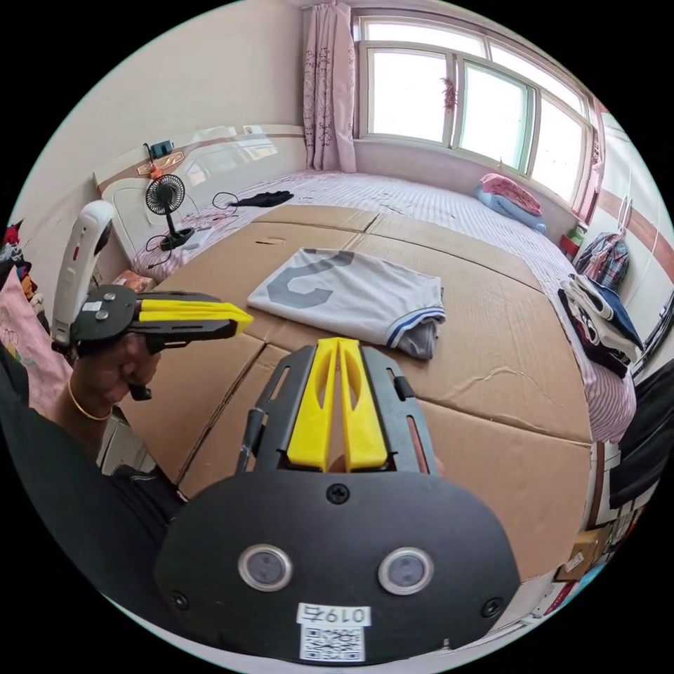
### Report the depth value at the point at x=220, y=355. Answer in centimeters.
33.4cm

### Tell me how far into the scene the point at x=206, y=434 sits, measured from the camera. Answer in centimeters.
25.0cm

### Next: the point at x=389, y=344 or the point at x=387, y=418, which is closer to the camera?
the point at x=387, y=418

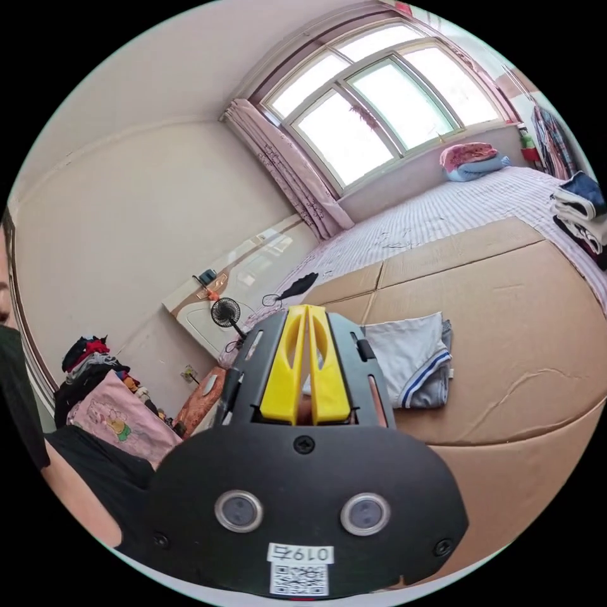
### Report the depth value at the point at x=239, y=218. Answer in centimeters.
199.0cm

### Tell me how far into the scene the point at x=349, y=180 sits, measured from the camera. Answer in centimeters.
240.0cm

### Next: the point at x=363, y=236 or the point at x=301, y=247, which is closer to the camera?
the point at x=363, y=236

